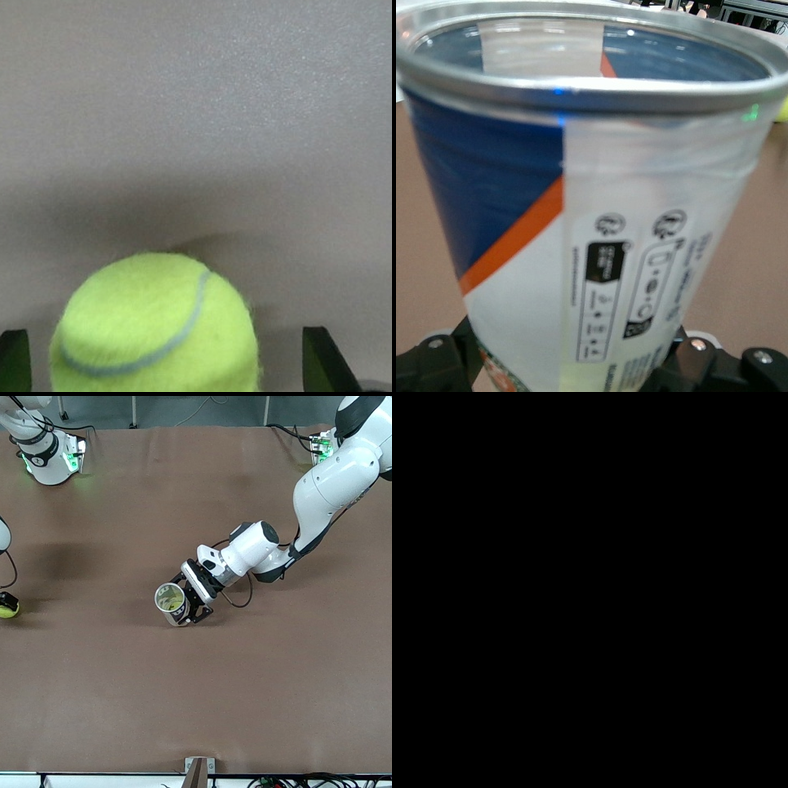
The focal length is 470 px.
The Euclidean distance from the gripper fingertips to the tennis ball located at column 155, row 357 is 1.4 inches.
